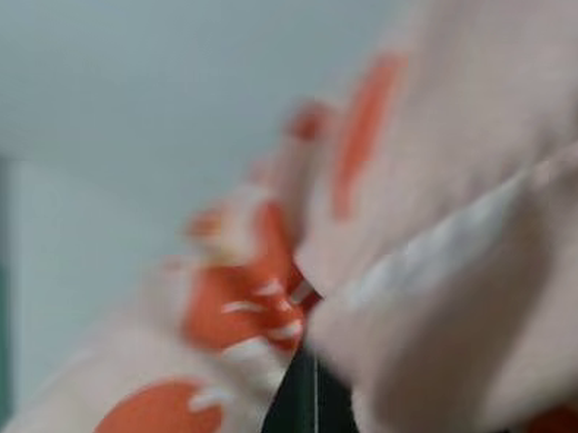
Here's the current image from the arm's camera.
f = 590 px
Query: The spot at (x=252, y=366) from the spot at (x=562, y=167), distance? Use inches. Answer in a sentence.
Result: The real-world distance between the spot at (x=252, y=366) and the spot at (x=562, y=167) is approximately 3 in.
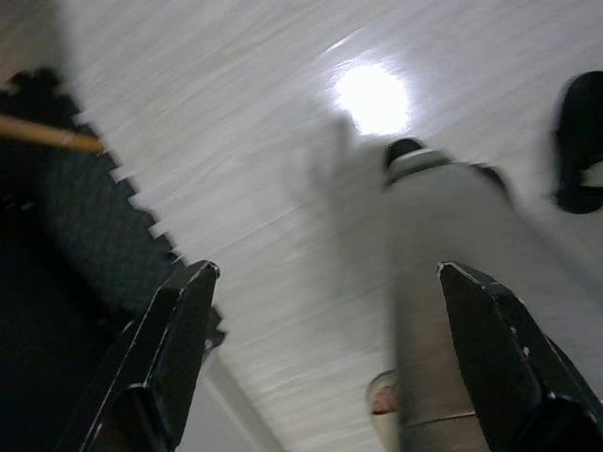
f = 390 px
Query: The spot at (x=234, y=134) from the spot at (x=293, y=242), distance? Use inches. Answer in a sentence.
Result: The real-world distance between the spot at (x=234, y=134) and the spot at (x=293, y=242) is approximately 8 in.
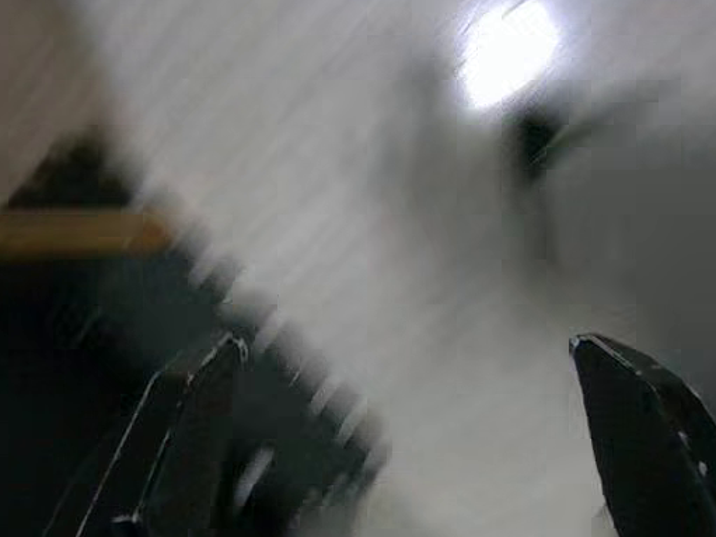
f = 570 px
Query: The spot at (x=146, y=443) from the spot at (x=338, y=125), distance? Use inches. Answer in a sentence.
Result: The real-world distance between the spot at (x=146, y=443) and the spot at (x=338, y=125) is approximately 22 in.
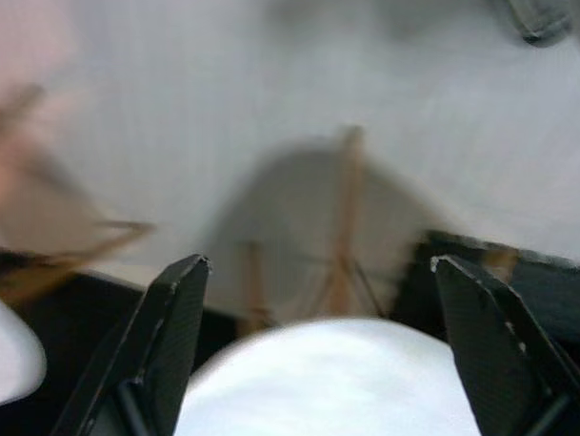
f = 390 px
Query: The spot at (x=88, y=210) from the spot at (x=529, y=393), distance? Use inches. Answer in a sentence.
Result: The real-world distance between the spot at (x=88, y=210) and the spot at (x=529, y=393) is approximately 41 in.
